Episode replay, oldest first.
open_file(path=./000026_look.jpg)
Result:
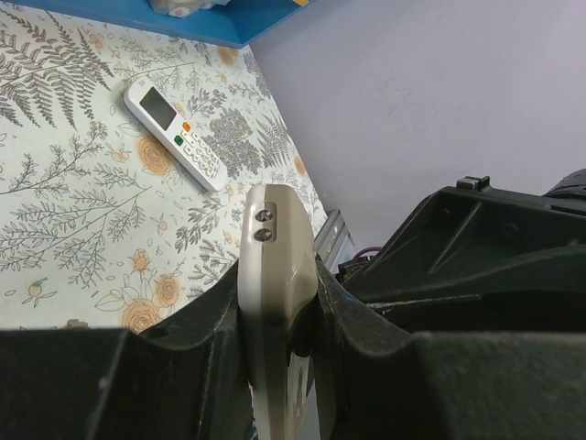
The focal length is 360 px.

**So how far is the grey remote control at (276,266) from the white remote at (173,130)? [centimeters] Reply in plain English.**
Straight line: 32.7 centimeters.

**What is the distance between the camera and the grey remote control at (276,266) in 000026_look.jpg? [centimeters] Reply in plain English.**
The grey remote control at (276,266) in 000026_look.jpg sits about 9.3 centimeters away.

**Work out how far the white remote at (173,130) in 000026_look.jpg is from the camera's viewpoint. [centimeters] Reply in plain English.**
Its depth is about 37.9 centimeters.

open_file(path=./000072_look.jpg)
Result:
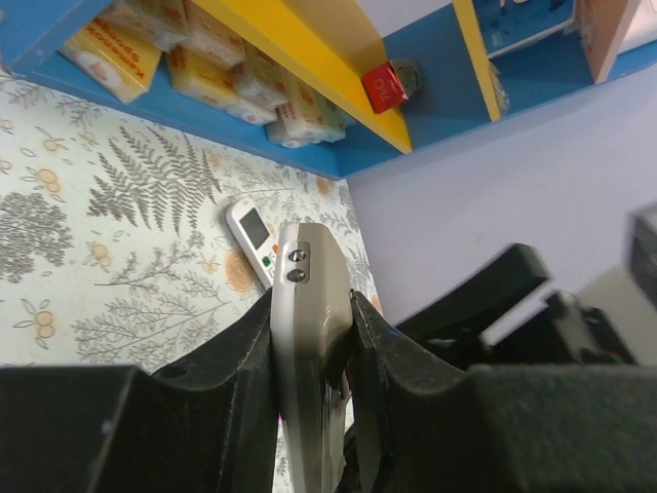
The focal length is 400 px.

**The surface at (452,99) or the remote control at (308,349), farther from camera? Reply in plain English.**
The farther one is the surface at (452,99).

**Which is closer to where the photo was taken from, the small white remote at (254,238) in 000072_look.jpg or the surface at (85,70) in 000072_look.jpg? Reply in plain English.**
I'd say the surface at (85,70) in 000072_look.jpg.

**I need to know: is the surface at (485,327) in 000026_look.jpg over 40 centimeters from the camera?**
nope

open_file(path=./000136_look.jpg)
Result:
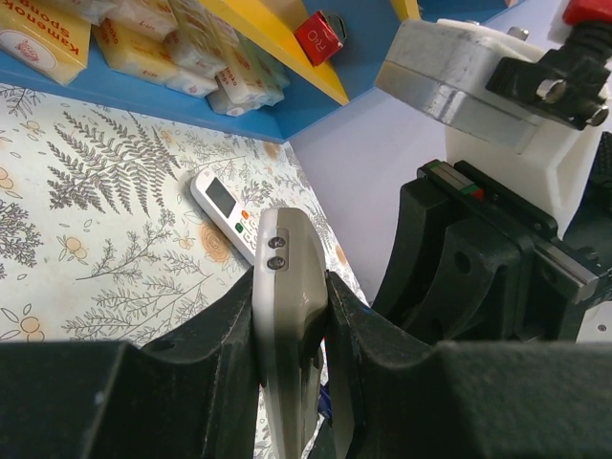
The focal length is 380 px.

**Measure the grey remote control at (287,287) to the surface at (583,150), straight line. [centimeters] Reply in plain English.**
My estimate is 9.7 centimeters.

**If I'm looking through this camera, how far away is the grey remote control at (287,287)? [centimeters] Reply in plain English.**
10.0 centimeters from the camera.

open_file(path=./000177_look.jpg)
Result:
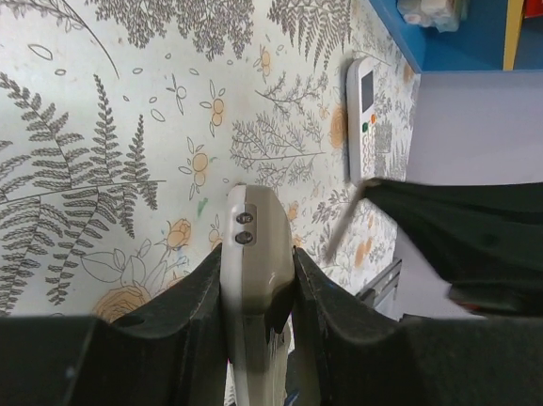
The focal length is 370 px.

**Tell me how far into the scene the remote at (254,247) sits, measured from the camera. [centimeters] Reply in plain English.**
Approximately 10.8 centimeters.

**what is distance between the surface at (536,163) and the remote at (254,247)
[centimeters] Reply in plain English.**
About 71.8 centimeters.

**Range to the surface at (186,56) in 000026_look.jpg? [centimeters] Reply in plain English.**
About 47.5 centimeters from the camera.

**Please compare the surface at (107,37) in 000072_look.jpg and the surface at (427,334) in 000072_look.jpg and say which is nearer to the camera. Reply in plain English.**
That's the surface at (427,334) in 000072_look.jpg.

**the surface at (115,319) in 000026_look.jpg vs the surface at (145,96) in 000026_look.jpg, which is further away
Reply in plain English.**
The surface at (145,96) in 000026_look.jpg is further away.

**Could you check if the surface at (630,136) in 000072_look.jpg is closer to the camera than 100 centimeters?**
yep

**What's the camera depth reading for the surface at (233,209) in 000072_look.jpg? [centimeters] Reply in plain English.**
About 40.5 centimeters.

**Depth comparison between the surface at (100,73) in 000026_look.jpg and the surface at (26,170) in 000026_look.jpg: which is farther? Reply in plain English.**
The surface at (100,73) in 000026_look.jpg, it's more distant.

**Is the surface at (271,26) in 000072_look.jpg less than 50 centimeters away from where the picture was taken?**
yep

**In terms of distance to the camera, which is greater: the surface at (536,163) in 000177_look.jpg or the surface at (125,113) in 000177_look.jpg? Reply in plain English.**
The surface at (536,163) in 000177_look.jpg, I'd say.

